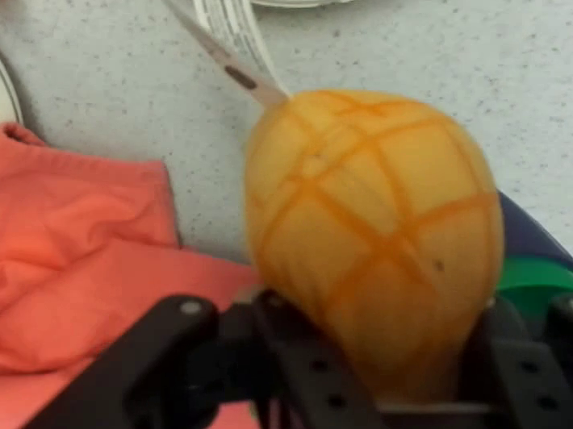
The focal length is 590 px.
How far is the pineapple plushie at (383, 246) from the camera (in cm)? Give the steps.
Real span ≈ 5.4 cm
Edge pixels: (250, 246), (503, 246)
Span in the image = 503 - 250 = 253 px
Depth = focal length × real span / span in the image = 590 × 5.4 / 253 = 12.6 cm
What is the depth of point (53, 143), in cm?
28.5
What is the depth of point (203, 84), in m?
0.263
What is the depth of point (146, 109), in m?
0.272
